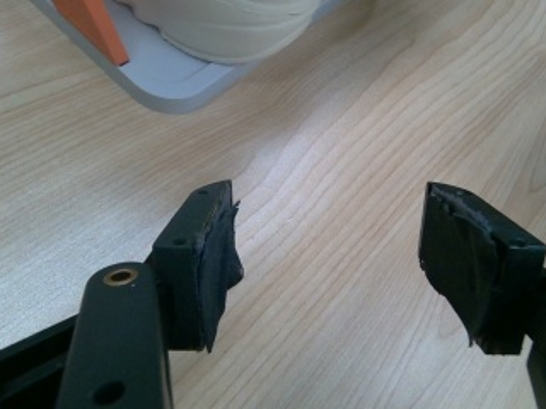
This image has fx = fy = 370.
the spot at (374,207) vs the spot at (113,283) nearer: the spot at (113,283)
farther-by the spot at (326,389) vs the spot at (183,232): 8 centimeters
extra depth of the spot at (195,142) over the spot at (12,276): 4 centimeters
